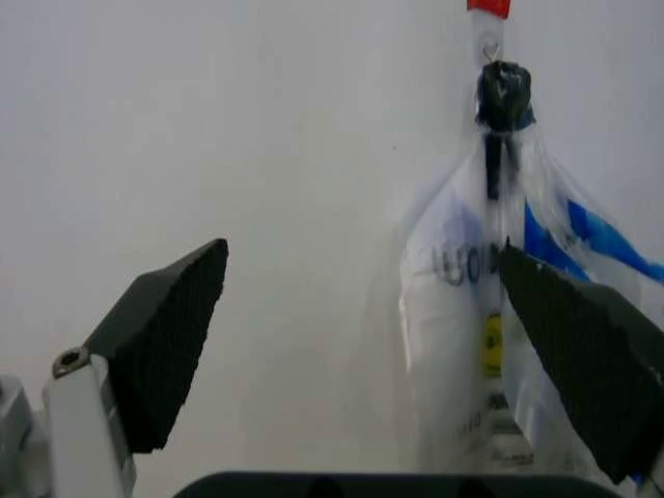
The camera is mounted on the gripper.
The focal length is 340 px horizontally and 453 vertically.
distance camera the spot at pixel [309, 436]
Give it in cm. 42.2 cm
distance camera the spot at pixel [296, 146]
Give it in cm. 40.2 cm
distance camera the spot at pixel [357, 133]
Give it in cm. 41.2 cm
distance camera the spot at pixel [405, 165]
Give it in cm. 42.3 cm
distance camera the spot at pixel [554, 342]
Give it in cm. 9.5 cm
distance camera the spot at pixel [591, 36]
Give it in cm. 45.0 cm
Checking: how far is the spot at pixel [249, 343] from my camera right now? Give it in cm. 40.6 cm
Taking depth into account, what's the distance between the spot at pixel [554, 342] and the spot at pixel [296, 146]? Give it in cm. 34.3 cm
